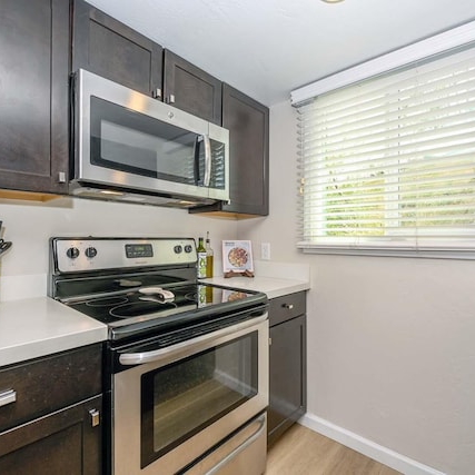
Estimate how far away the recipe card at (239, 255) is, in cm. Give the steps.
Edges: (237, 240), (237, 274)
Actual size ≈ 24.8 cm
Size in pixels = 274 - 240 = 34 px
Focal length ≈ 310 px
Depth = focal length · actual size / size in pixels = 310 · 24.8 / 34 = 226.1 cm
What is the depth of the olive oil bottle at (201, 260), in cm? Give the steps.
Edges: (202, 236), (202, 278)
Actual size ≈ 28.4 cm
Size in pixels = 278 - 236 = 42 px
Depth = focal length · actual size / size in pixels = 310 · 28.4 / 42 = 209.6 cm
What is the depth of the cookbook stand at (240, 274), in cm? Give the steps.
Edges: (223, 274), (253, 273)
Actual size ≈ 21.3 cm
Size in pixels = √((253 - 223)² + (274 - 273)²) = 30 px
Depth = focal length · actual size / size in pixels = 310 · 21.3 / 30 = 220.1 cm
